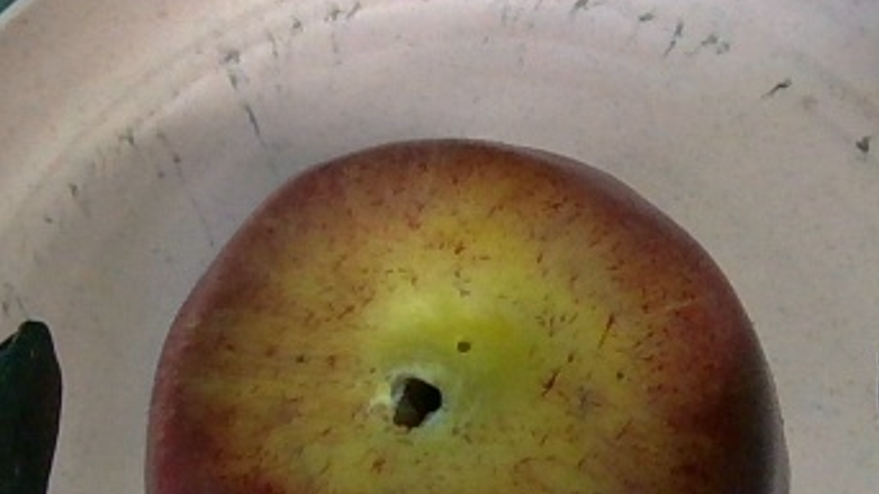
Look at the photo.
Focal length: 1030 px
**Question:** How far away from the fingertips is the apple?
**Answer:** About 0.3 inches.

